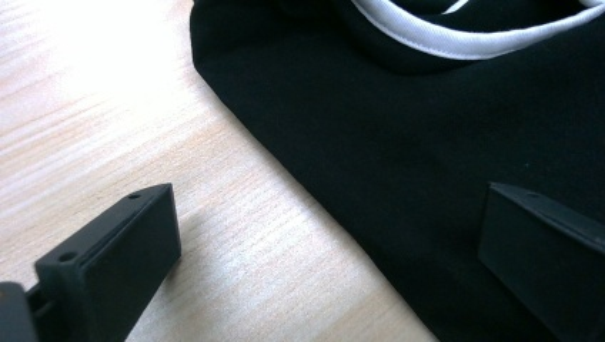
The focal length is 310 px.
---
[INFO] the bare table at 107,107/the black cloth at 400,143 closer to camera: The black cloth
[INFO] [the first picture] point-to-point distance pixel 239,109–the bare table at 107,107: 0.060 metres
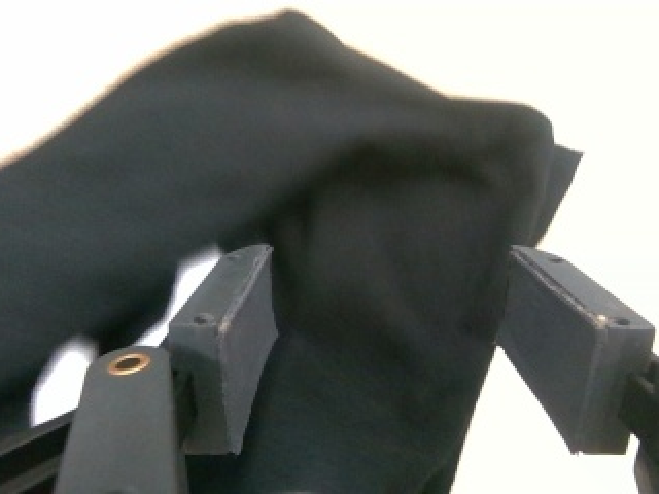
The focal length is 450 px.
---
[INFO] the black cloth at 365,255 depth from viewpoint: 0.158 metres
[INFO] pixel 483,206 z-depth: 0.165 metres
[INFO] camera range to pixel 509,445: 0.130 metres
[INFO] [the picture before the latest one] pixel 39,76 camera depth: 0.137 metres
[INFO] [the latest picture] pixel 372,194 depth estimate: 0.167 metres
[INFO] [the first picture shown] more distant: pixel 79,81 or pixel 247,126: Pixel 79,81
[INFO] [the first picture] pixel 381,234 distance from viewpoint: 0.090 metres
